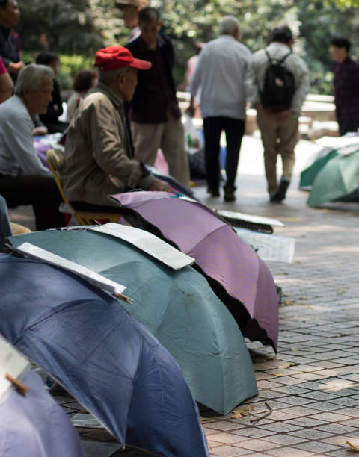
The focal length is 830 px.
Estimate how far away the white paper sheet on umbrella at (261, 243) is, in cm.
538.7
